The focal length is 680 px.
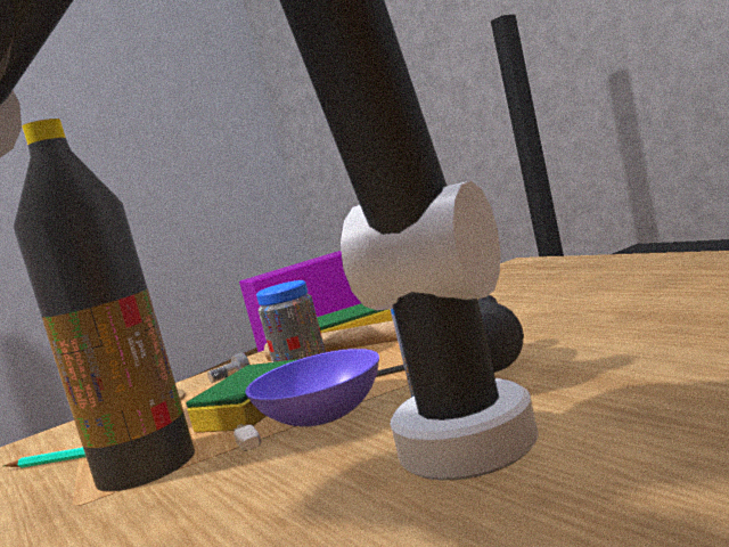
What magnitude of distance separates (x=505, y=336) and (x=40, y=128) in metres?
0.430

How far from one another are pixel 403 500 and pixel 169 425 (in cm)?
24.6

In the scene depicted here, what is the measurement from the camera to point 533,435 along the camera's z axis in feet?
1.513

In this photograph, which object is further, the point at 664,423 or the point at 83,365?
the point at 83,365

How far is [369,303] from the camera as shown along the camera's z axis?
47.1 cm

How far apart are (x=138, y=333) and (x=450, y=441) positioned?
28.6 centimetres

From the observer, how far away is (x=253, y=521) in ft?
1.510

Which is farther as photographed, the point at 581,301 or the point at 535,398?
the point at 581,301

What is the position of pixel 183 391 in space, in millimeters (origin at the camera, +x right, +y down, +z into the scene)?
(-220, 144, 837)

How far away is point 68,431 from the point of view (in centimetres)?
80.2

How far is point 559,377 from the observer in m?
0.583

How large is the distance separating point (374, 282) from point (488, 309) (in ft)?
0.657

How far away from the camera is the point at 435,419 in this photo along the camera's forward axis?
18.25 inches

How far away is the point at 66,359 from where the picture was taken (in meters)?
0.562

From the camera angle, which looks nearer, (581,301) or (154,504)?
(154,504)

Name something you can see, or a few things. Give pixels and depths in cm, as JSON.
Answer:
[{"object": "plug", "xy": [246, 437], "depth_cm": 58.9}, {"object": "bolt", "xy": [228, 369], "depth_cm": 83.1}, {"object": "bottle", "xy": [98, 317], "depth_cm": 55.5}, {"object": "bowl", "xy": [316, 378], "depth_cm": 68.7}]

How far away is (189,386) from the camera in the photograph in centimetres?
87.2

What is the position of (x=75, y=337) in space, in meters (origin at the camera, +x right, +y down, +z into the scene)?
(-0.233, 0.052, 0.555)
